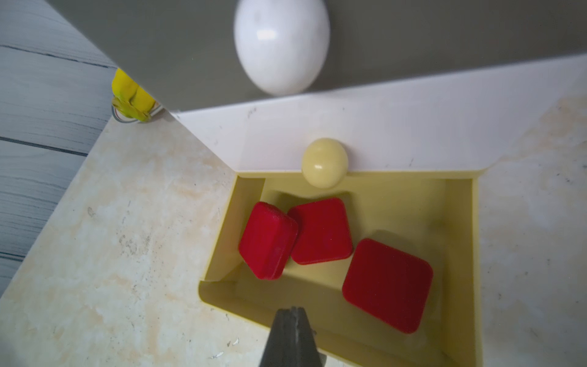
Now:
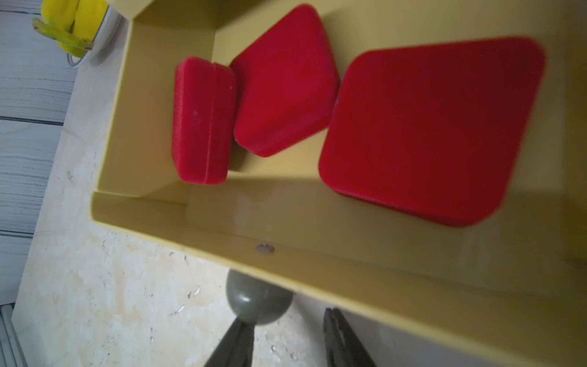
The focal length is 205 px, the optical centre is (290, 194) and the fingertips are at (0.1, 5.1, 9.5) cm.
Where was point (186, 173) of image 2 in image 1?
[263, 275]
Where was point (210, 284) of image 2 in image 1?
[248, 338]
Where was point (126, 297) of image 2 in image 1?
[160, 339]
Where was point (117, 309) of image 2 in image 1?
[147, 350]
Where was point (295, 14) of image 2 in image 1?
[332, 201]
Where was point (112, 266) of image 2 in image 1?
[144, 310]
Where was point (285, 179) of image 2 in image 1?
[314, 283]
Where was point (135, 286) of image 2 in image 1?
[171, 331]
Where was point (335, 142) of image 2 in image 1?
[351, 280]
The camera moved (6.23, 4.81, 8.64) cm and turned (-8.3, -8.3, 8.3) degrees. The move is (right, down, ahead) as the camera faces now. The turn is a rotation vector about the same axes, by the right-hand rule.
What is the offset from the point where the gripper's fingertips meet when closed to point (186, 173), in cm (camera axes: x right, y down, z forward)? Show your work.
Match in image 1: (263, 275)
Lens distortion: small
Without the rotation = (263, 275) rotated by (8.3, 8.3, -8.3) degrees = (303, 243)
Shift in x = 303 - 186 = 117 px
Pixels from centre = 303 - 290 = 13 px
Depth = (focal length * move right - pixels from centre * move ahead) / shift = (205 * 6.23 - 13 * 8.64) / 117 = (1277.15 - 112.32) / 117 = 1164.83 / 117 = 10.0 cm
Right of the camera = (x - centre x) * depth / focal length = (186 - 290) * 10.0 / 205 = -5.1 cm
Down from the camera = (y - centre y) * depth / focal length = (173 - 194) * 10.0 / 205 = -1.0 cm
From the fingertips = (right, down, depth) - fingertips = (-5.1, -1.0, 10.0) - (0.1, 5.1, 9.5) = (-5.2, -6.1, 0.5) cm
Would the fingertips close on that exact spot? no
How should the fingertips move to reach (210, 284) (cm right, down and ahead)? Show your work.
Match in image 1: (248, 338)
Lens distortion: small
Without the rotation = (248, 338) rotated by (8.3, 8.3, -8.3) degrees = (297, 298)
Shift in x = 297 - 210 = 87 px
Pixels from centre = 297 - 290 = 7 px
Depth = (focal length * move right - pixels from centre * move ahead) / shift = (205 * 6.23 - 7 * 8.64) / 87 = (1277.15 - 60.48) / 87 = 1216.67 / 87 = 14.0 cm
Right of the camera ~ -5.4 cm
Down from the camera ~ 5.7 cm
From the fingertips = (right, down, depth) - fingertips = (-5.4, 5.7, 14.0) - (0.1, 5.1, 9.5) = (-5.5, 0.6, 4.5) cm
Would the fingertips close on that exact spot? no
